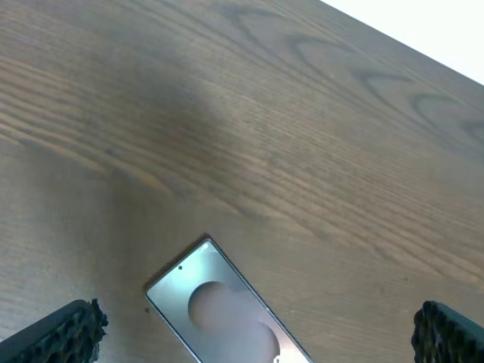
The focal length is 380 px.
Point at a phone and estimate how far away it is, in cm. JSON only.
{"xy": [229, 329], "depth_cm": 34.9}
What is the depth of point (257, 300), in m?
0.364
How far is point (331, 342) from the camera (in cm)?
38.6
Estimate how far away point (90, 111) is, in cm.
36.6
